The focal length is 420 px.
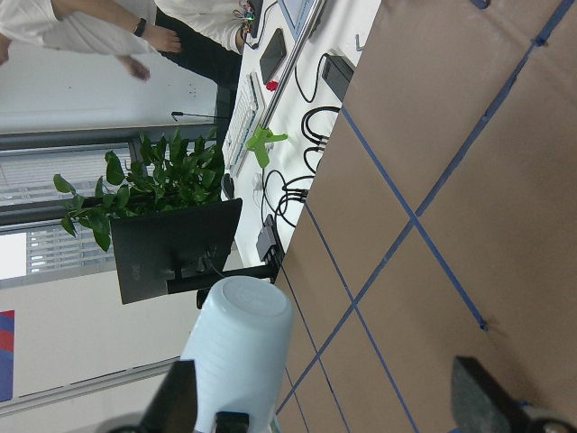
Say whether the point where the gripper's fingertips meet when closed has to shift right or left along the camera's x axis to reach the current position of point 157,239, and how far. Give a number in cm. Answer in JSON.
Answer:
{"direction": "left", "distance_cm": 34.8}

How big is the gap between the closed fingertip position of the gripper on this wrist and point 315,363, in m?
0.818

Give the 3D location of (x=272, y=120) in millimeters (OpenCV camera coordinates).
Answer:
(-57, -254, 1134)

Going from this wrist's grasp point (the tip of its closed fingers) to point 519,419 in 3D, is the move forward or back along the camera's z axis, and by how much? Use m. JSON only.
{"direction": "back", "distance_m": 0.050}

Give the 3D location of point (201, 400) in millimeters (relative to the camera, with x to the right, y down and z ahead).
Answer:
(-58, 118, 263)

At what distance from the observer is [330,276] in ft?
2.637

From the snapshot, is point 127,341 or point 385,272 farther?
point 127,341

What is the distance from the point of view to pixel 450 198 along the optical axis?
0.491 metres

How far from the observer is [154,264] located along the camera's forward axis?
1123 millimetres

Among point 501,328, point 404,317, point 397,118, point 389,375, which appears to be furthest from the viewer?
point 389,375

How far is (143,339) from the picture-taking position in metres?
2.354

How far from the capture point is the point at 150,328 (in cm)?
239.7

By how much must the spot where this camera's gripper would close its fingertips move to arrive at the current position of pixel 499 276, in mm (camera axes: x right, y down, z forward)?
(208, 7, 284)

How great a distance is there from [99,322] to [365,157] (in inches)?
87.53

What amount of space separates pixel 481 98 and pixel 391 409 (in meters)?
0.500

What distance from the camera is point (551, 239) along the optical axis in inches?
15.08

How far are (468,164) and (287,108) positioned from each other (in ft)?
2.133

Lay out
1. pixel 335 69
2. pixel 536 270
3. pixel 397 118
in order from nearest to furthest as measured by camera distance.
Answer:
1. pixel 536 270
2. pixel 397 118
3. pixel 335 69

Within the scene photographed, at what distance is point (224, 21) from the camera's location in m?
1.529

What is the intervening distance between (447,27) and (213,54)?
1.662 metres

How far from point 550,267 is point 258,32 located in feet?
3.259

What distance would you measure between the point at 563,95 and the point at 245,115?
990 millimetres

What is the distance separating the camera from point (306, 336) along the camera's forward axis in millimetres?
963

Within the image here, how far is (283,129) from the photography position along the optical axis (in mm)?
1076

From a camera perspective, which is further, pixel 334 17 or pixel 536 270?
pixel 334 17

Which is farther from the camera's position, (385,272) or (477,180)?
(385,272)

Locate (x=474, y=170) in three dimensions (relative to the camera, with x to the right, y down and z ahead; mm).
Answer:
(197, -47, 453)
